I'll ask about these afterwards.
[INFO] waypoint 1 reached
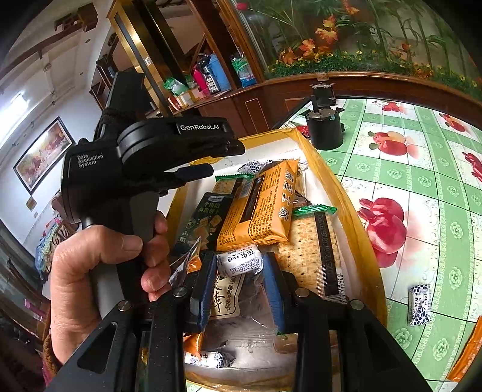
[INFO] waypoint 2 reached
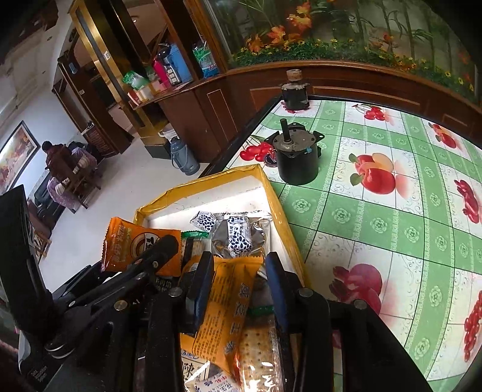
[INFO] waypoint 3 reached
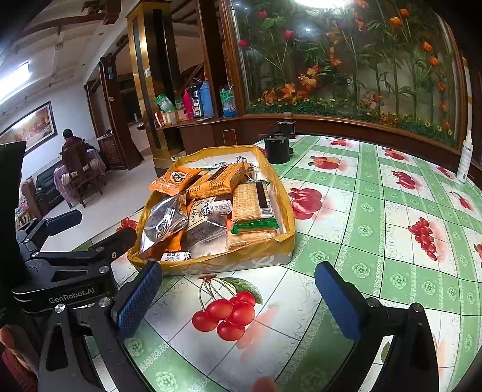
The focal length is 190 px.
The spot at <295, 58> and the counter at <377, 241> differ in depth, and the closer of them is the counter at <377, 241>.
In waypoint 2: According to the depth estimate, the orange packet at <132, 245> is 16.5 centimeters from the camera.
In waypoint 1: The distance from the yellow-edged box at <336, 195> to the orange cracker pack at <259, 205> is 7.2 centimeters.
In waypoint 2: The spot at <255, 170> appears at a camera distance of 22.4 centimeters.
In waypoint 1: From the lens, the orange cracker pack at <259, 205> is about 15.9 centimeters away.
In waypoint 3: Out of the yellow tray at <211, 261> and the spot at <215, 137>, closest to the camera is the yellow tray at <211, 261>.
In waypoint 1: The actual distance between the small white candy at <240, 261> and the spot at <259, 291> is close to 2.6 centimeters.
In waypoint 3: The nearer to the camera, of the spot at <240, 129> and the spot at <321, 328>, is the spot at <321, 328>.
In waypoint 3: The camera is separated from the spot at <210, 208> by 21.3 centimeters.
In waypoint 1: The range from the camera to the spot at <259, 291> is 11.3 centimeters.
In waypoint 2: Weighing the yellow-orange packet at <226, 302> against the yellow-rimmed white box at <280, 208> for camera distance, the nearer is the yellow-orange packet.
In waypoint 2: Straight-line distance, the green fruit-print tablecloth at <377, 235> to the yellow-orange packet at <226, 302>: 17.3 centimeters.
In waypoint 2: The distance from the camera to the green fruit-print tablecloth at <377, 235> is 16.3 centimeters.
